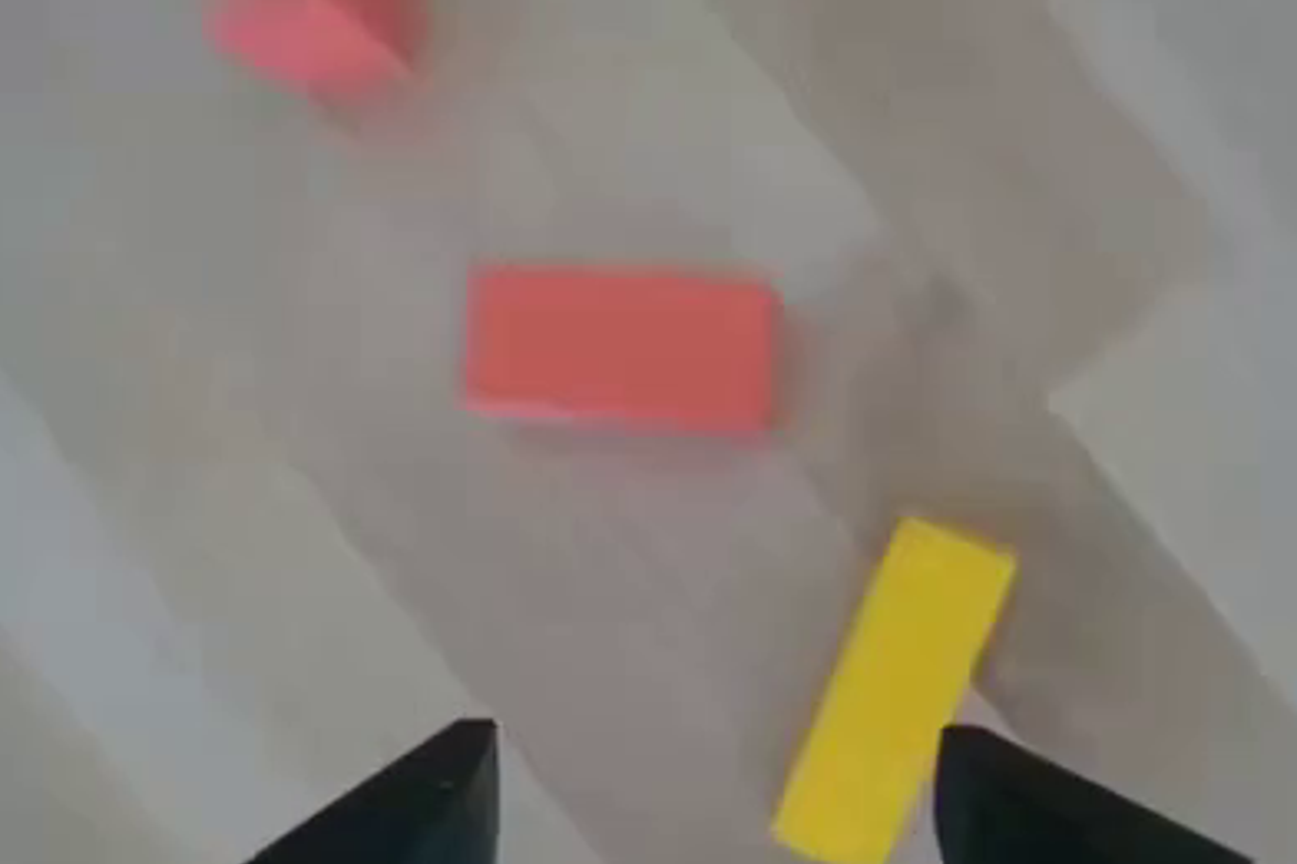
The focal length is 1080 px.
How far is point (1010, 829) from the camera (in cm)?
8.7
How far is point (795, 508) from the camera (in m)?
0.237
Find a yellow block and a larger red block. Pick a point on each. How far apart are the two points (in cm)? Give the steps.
Yellow block: pixel (891, 700), depth ≈ 22.5 cm
Larger red block: pixel (620, 345), depth ≈ 21.2 cm
Difference in the image plane ≈ 9.1 cm
Depth difference = 22.5 - 21.2 = 1.3 cm
Total distance = √(difference in the image plane² + depth difference²) = √(9.1² + 1.3²) = 9.2 cm
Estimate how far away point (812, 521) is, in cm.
23.6
